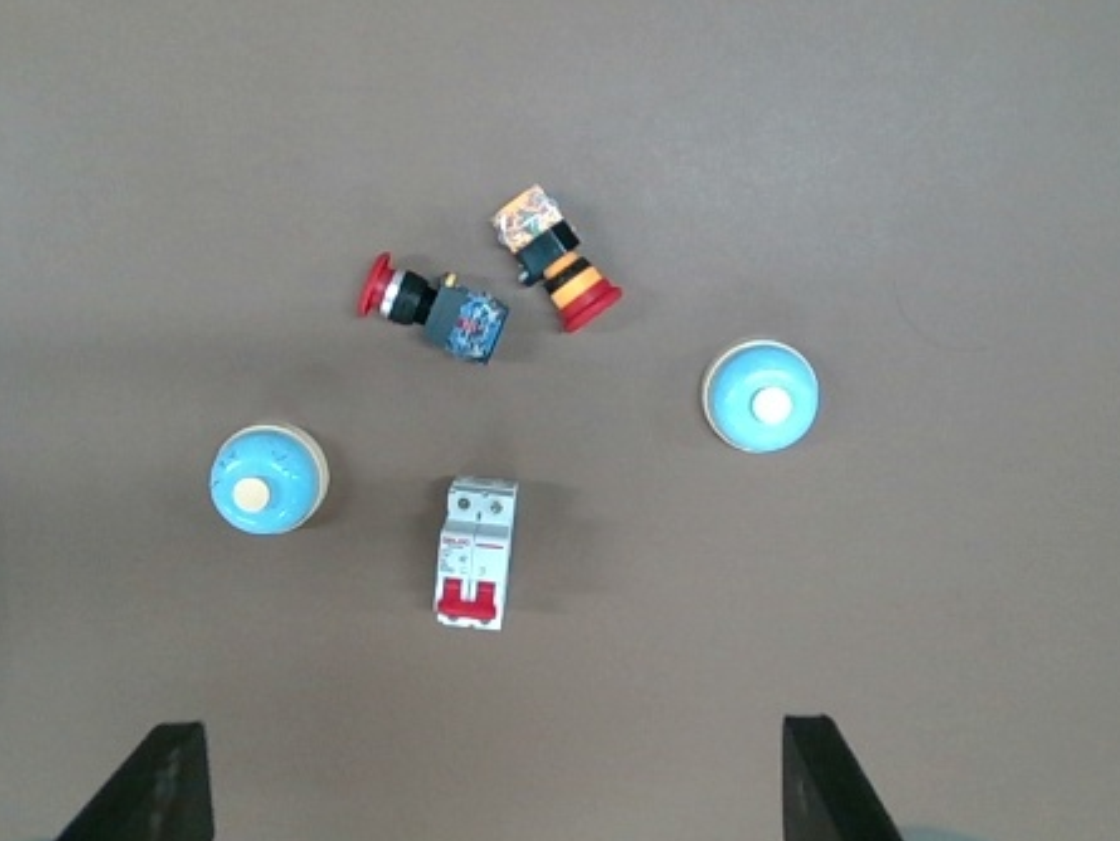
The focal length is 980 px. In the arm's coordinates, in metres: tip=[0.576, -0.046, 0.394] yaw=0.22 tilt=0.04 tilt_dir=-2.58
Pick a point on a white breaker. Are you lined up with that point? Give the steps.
White breaker: at (479, 535)
Where the gripper would land: (562, 395)
Error right in the image ≈ -0.042 m
Error up in the image ≈ -0.065 m
Image right, in the arm's axes = (cos(yaw), sin(yaw)) = (cos(0.22), sin(0.22)) = (0.976, 0.218)
Image up, in the arm's axes = (-sin(yaw), cos(yaw)) = (-0.218, 0.976)
Move = error right × image right + error up × image up = -0.042 × (0.976, 0.218) + (-0.065) × (-0.218, 0.976) = (-0.027, -0.073) m
New position = tip + move = (0.576, -0.046) + (-0.027, -0.073) = (0.549, -0.119) m
Length of the move = √((-0.027)² + (-0.073)²) = 0.078 m
Lined up (within 0.02 m)? 0.078 ≥ 0.02, so no
